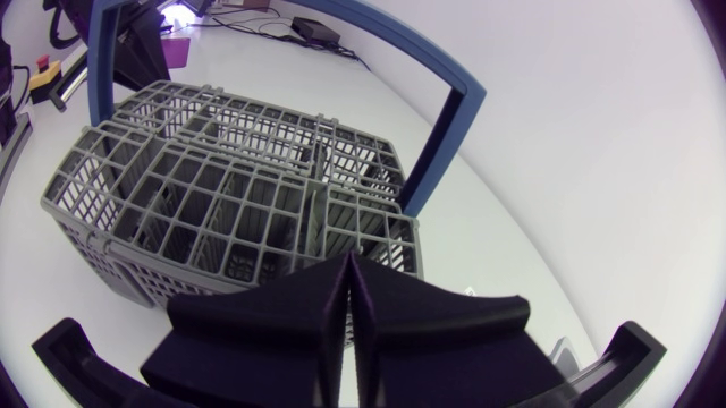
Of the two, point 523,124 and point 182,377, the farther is point 523,124.
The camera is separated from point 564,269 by 0.375 meters.
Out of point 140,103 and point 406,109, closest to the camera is point 140,103.
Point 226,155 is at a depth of 0.126 meters.
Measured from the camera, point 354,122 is 0.473 meters away.
